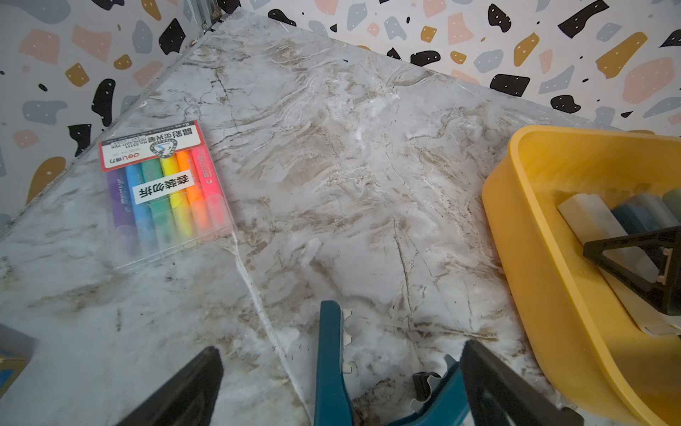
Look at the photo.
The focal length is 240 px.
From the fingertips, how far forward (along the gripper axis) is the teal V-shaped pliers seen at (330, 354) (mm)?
About 48 mm along the axis.

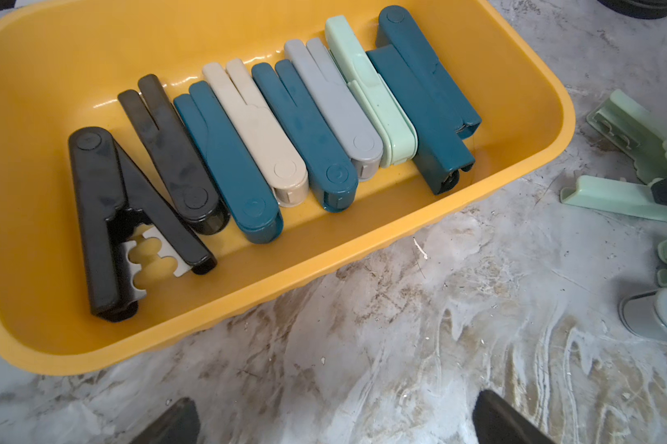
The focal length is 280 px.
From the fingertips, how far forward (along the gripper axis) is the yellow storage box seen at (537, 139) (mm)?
About 142 mm along the axis.

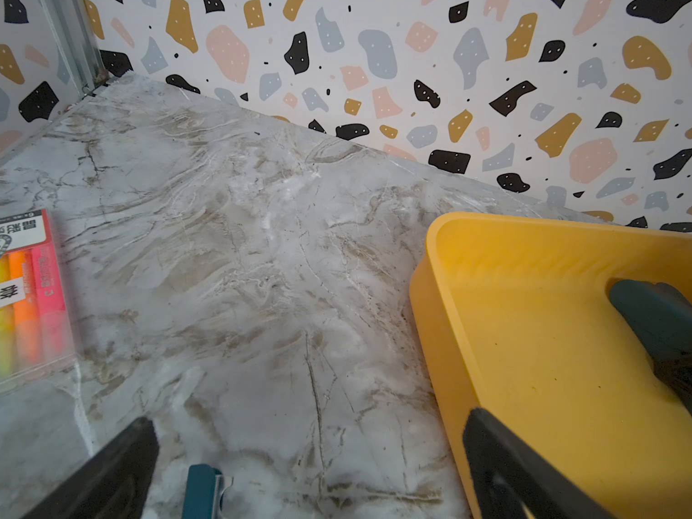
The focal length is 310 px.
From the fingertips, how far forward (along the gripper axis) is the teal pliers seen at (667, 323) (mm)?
About 165 mm along the axis.

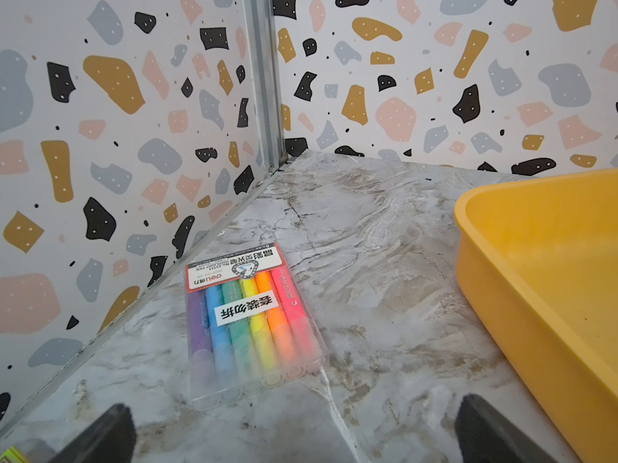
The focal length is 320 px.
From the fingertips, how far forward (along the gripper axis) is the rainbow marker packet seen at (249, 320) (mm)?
About 132 mm along the axis.

